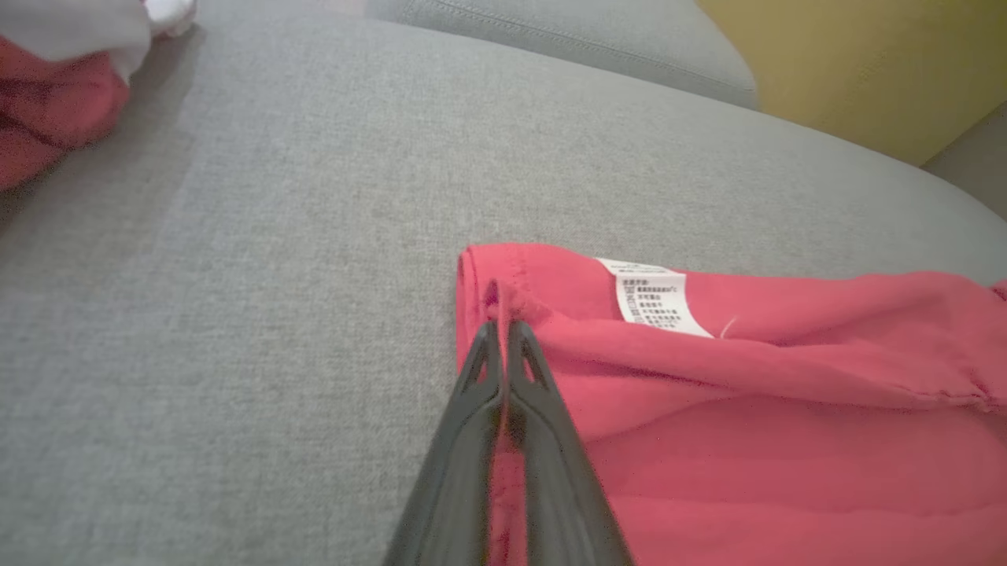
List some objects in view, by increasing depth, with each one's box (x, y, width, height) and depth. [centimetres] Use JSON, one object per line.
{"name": "gray cushion", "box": [0, 0, 1007, 566], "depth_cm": 11.5}
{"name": "gray cushion", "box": [367, 0, 391, 108], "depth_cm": 49.6}

